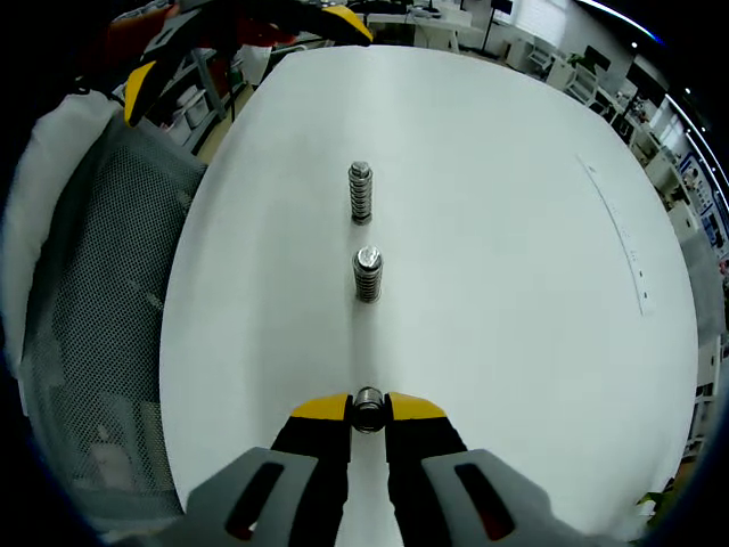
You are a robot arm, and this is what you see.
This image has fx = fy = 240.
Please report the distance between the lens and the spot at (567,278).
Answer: 176 mm
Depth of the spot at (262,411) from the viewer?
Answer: 141 mm
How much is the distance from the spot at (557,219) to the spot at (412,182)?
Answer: 171 mm
